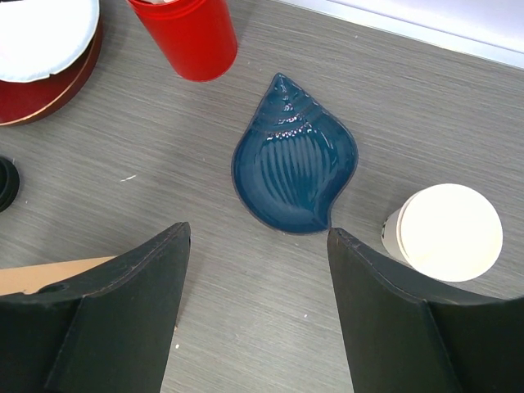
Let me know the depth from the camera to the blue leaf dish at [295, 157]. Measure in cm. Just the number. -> 42.5
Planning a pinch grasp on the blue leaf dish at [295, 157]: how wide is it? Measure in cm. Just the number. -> 14.6
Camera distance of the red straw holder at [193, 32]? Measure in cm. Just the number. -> 37.1
